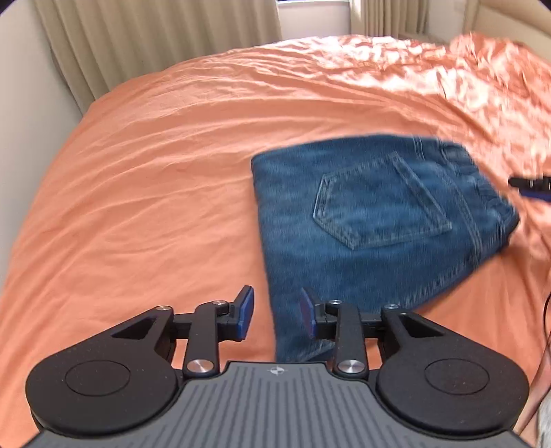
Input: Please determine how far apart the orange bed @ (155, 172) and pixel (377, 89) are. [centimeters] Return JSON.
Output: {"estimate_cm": 49.6}
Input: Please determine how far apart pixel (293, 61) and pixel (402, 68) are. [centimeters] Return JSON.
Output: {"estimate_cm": 34.0}
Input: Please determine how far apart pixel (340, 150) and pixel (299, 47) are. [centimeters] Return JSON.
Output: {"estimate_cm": 73.1}
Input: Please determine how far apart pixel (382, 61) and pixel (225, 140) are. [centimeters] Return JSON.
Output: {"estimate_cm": 58.9}
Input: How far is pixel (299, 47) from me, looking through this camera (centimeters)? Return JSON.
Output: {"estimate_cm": 78.7}
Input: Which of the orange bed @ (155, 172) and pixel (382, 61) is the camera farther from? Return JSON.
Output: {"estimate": "pixel (382, 61)"}
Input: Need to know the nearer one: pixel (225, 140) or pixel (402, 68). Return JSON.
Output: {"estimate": "pixel (225, 140)"}
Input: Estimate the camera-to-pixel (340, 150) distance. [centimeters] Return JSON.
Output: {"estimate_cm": 33.5}
